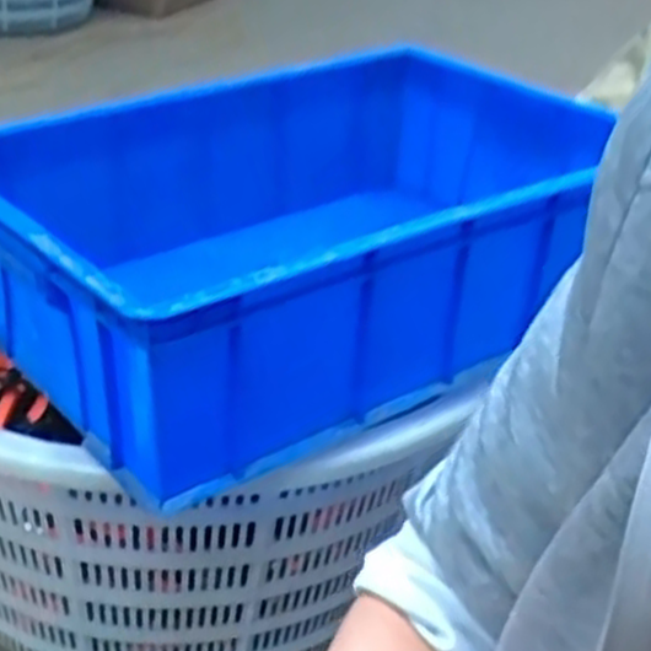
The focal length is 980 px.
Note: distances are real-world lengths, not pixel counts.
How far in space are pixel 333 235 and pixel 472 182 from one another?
0.14 m

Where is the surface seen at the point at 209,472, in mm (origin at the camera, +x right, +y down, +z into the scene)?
(-71, 90, 600)

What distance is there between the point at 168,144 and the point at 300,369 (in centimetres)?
30.3

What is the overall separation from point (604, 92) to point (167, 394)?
51.94 inches

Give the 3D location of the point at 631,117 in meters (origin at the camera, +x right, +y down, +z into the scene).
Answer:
(0.086, -0.058, 0.284)

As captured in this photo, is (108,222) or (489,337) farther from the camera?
(108,222)

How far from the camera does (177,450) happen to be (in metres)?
0.57

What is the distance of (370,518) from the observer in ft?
2.58

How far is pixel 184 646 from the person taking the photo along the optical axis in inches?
31.54

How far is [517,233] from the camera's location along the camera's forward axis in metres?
0.69

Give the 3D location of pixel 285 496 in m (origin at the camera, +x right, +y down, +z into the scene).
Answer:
(-0.029, 0.123, 0.700)

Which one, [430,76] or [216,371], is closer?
[216,371]

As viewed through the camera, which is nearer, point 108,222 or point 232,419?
point 232,419

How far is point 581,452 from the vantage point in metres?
0.30

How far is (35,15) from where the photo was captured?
204.6 centimetres

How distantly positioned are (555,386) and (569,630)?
3.04 inches

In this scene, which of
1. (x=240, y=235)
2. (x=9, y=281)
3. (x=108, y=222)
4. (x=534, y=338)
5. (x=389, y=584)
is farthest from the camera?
(x=240, y=235)

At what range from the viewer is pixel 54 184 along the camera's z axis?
2.526 feet

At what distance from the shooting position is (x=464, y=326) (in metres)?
0.70

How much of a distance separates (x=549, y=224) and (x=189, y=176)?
1.028 ft

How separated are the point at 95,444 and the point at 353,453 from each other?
174mm

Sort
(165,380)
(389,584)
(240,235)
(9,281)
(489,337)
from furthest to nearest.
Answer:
(240,235)
(489,337)
(9,281)
(165,380)
(389,584)

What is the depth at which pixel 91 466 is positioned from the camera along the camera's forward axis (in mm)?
629
